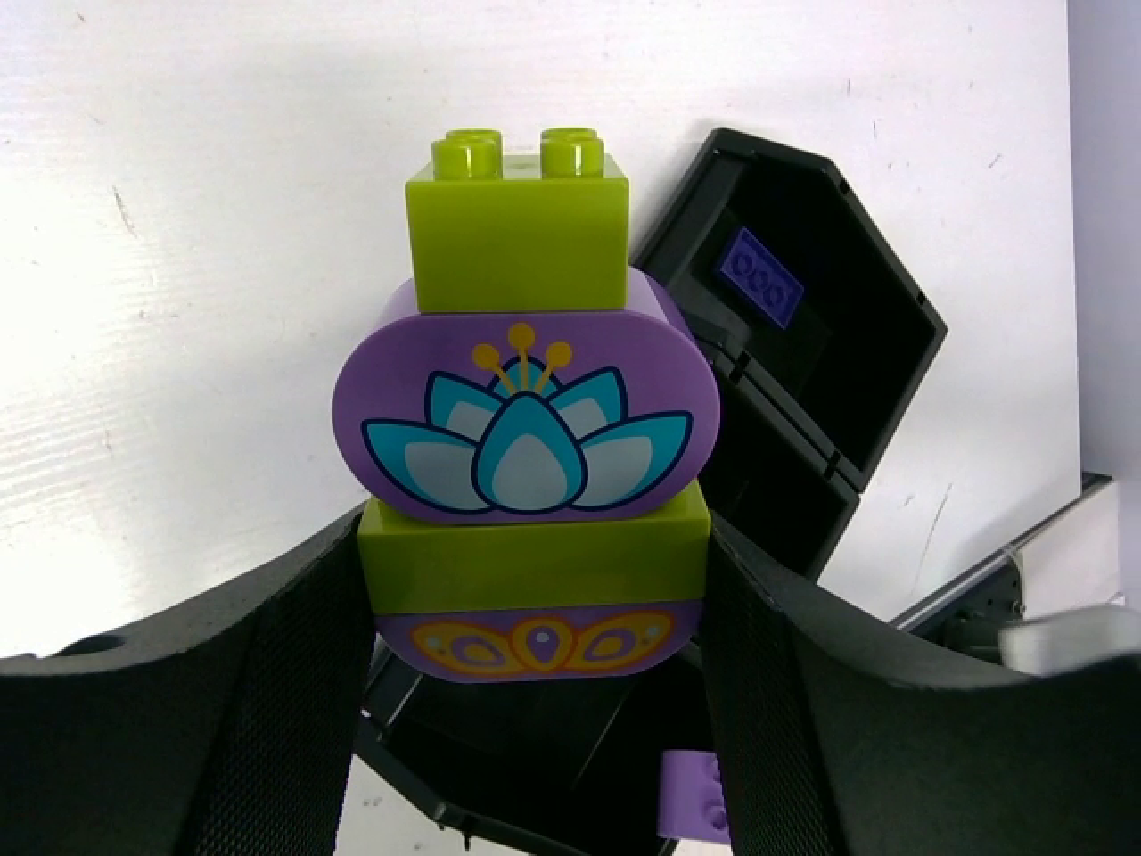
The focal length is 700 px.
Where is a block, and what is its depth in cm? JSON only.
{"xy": [485, 418], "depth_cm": 11.2}
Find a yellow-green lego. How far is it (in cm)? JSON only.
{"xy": [517, 232], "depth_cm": 10.0}
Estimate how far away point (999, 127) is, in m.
0.550
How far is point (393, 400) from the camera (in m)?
0.110
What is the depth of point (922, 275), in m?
0.524
